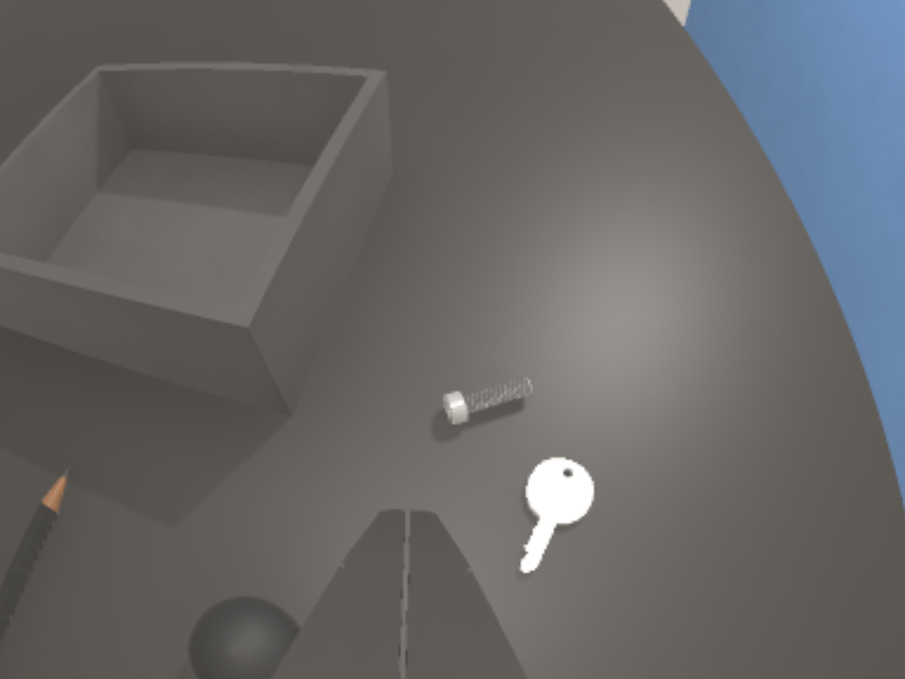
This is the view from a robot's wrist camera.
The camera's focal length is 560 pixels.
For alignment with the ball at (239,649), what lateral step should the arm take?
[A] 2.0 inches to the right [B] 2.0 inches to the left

B

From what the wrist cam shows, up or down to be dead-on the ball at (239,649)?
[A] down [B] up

A

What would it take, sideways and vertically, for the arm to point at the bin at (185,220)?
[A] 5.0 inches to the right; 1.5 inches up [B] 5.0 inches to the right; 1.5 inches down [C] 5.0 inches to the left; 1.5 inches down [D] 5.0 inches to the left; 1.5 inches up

D

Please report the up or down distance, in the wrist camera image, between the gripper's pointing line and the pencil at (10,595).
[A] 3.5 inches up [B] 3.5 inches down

B

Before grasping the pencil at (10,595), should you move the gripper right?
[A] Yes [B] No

B

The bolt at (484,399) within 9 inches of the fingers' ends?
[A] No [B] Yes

B

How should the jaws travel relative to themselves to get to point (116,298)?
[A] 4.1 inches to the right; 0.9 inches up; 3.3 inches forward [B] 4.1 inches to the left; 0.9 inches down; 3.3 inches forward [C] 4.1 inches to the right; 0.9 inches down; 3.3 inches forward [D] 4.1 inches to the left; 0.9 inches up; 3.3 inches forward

D

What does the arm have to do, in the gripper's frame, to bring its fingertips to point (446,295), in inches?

0.6 inches to the right; 0.2 inches up; 6.3 inches forward

